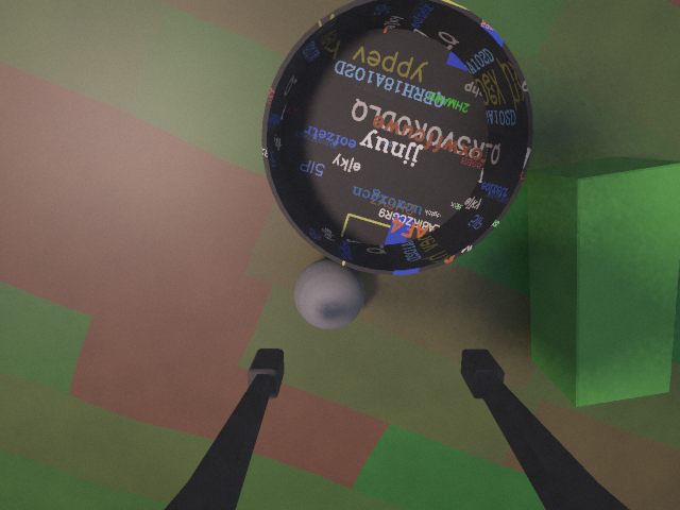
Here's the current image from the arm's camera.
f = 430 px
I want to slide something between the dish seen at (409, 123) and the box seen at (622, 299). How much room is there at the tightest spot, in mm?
21 millimeters
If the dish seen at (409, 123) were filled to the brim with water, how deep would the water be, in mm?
35 millimeters
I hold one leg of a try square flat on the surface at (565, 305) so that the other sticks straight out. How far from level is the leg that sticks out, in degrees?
0°
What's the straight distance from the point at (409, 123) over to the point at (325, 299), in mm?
90 millimeters
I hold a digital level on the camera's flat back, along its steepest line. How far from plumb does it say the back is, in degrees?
74°
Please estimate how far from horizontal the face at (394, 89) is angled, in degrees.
0°
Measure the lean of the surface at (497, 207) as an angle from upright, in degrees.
2°
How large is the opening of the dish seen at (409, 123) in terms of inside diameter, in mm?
103 millimeters
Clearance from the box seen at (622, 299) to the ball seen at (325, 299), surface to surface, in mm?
90 millimeters
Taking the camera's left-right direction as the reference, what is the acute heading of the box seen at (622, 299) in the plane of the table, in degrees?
82°
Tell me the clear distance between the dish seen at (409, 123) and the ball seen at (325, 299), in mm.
6 millimeters
